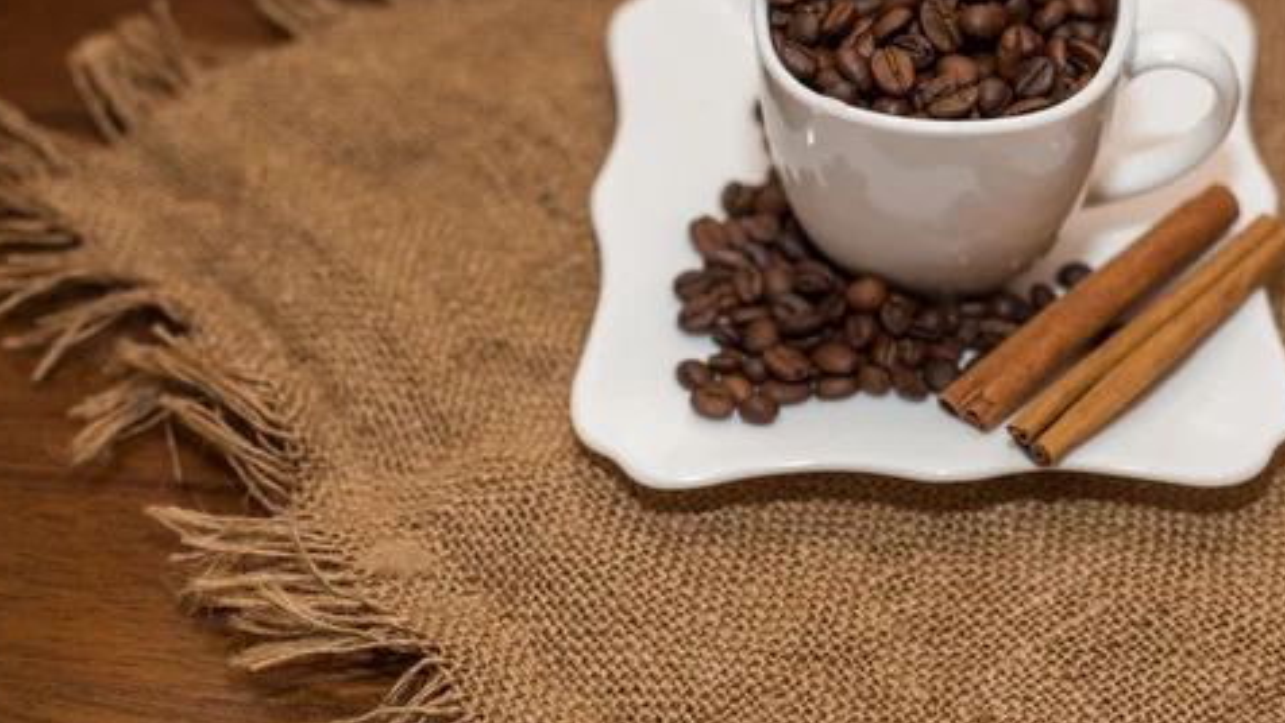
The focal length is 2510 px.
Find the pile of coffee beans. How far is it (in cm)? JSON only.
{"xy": [816, 319], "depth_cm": 52.1}
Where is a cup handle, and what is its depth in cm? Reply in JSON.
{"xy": [1194, 136], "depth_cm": 52.8}
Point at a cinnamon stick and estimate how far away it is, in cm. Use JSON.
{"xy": [1086, 311], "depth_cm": 52.1}
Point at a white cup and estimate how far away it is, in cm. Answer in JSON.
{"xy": [975, 163], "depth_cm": 48.6}
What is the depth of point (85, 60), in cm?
60.5
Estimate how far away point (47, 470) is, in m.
0.53
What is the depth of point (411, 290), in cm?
55.7
